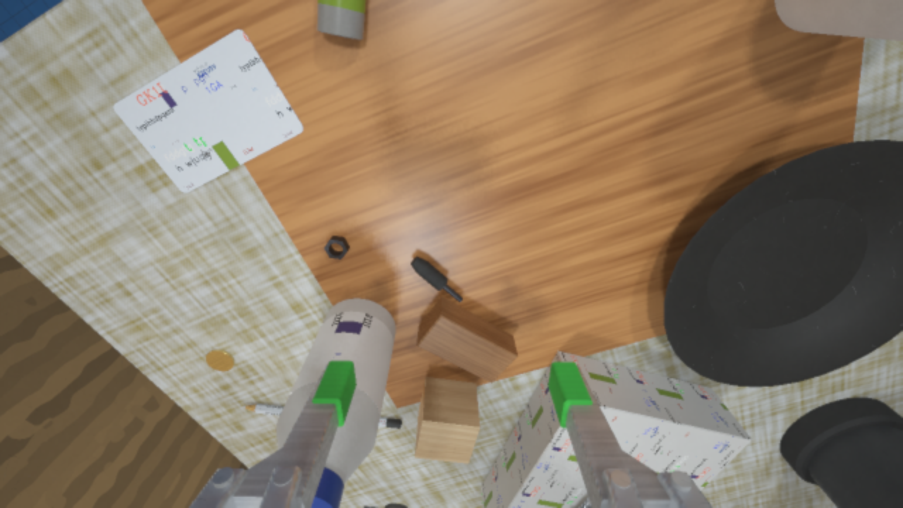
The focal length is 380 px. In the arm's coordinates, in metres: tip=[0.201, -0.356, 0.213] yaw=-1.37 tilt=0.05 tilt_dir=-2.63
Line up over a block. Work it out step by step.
Block: pixel (466, 340)
Where the gripper would land: (450, 237)
Gap right in the picture ≈ 0.012 m
Gap up in the picture ≈ -0.064 m
Picture right, in the arm's axes = (cos(yaw), sin(yaw)) = (cos(-1.37), sin(-1.37)) = (0.199, -0.980)
Picture up, in the arm's axes = (-sin(yaw), cos(yaw)) = (0.980, 0.199)
Move = gap right × picture right + gap up × picture up = 0.012 × (0.199, -0.980) + (-0.064) × (0.980, 0.199) = (-0.060, -0.024) m
Target = tip + move = (0.201, -0.356) + (-0.060, -0.024) = (0.141, -0.380) m
Length of the move = √((-0.060)² + (-0.024)²) = 0.065 m
Lined up to begin with (within 0.02 m)? 0.065 ≥ 0.02, so no
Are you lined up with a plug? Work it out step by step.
Plug: pixel (433, 277)
Where the gripper would land: (450, 237)
Gap right in the picture ≈ -0.010 m
Gap up in the picture ≈ -0.024 m
Picture right, in the arm's axes = (cos(yaw), sin(yaw)) = (cos(-1.37), sin(-1.37)) = (0.199, -0.980)
Picture up, in the arm's axes = (-sin(yaw), cos(yaw)) = (0.980, 0.199)
Move = gap right × picture right + gap up × picture up = -0.010 × (0.199, -0.980) + (-0.024) × (0.980, 0.199) = (-0.026, 0.005) m
Target = tip + move = (0.201, -0.356) + (-0.026, 0.005) = (0.175, -0.351) m
Length of the move = √((-0.026)² + 0.005²) = 0.026 m
Lined up (within 0.02 m)? 0.026 ≥ 0.02, so no
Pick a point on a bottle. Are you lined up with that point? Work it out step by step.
Bottle: pixel (371, 353)
Where the gripper would land: (450, 237)
Gap right in the picture ≈ -0.045 m
Gap up in the picture ≈ -0.053 m
Picture right, in the arm's axes = (cos(yaw), sin(yaw)) = (cos(-1.37), sin(-1.37)) = (0.199, -0.980)
Picture up, in the arm's axes = (-sin(yaw), cos(yaw)) = (0.980, 0.199)
Move = gap right × picture right + gap up × picture up = -0.045 × (0.199, -0.980) + (-0.053) × (0.980, 0.199) = (-0.061, 0.034) m
Target = tip + move = (0.201, -0.356) + (-0.061, 0.034) = (0.140, -0.322) m
Length of the move = √((-0.061)² + 0.034²) = 0.070 m
Lined up (within 0.02 m)? 0.070 ≥ 0.02, so no
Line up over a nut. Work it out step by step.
Nut: pixel (333, 251)
Where the gripper would land: (450, 237)
Gap right in the picture ≈ -0.073 m
Gap up in the picture ≈ -0.009 m
Picture right, in the arm's axes = (cos(yaw), sin(yaw)) = (cos(-1.37), sin(-1.37)) = (0.199, -0.980)
Picture up, in the arm's axes = (-sin(yaw), cos(yaw)) = (0.980, 0.199)
Move = gap right × picture right + gap up × picture up = -0.073 × (0.199, -0.980) + (-0.009) × (0.980, 0.199) = (-0.023, 0.070) m
Target = tip + move = (0.201, -0.356) + (-0.023, 0.070) = (0.178, -0.286) m
Length of the move = √((-0.023)² + 0.070²) = 0.074 m
Lined up to begin with (within 0.02 m)? 0.074 ≥ 0.02, so no
